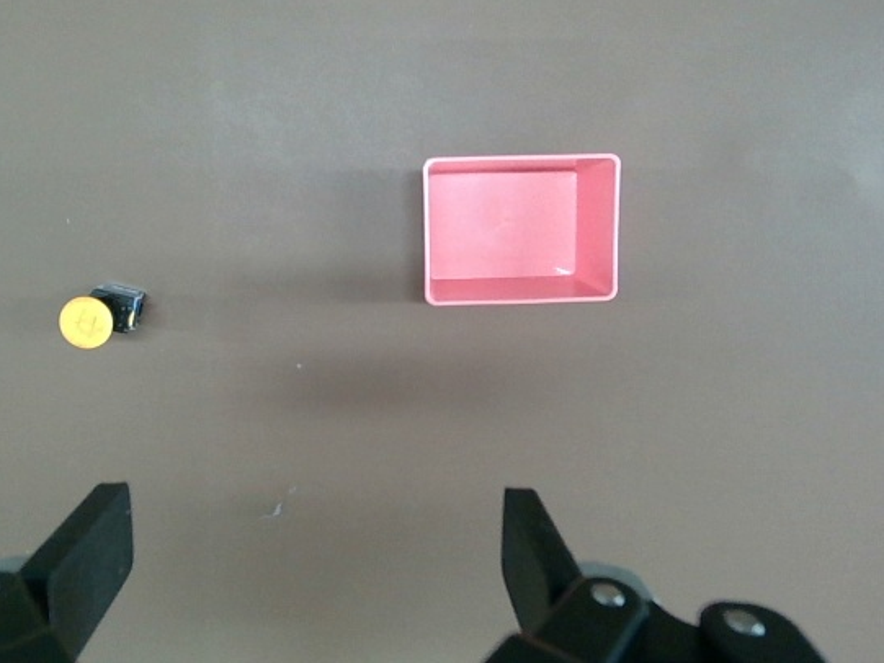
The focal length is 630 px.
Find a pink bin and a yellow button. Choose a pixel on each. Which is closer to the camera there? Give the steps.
Pink bin: pixel (522, 229), depth ≈ 53.4 cm
Yellow button: pixel (87, 320), depth ≈ 46.0 cm
Compare the depths: 46.0 < 53.4
Closer: yellow button
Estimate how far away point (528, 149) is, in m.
0.527
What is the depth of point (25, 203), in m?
0.525
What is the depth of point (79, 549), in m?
0.122
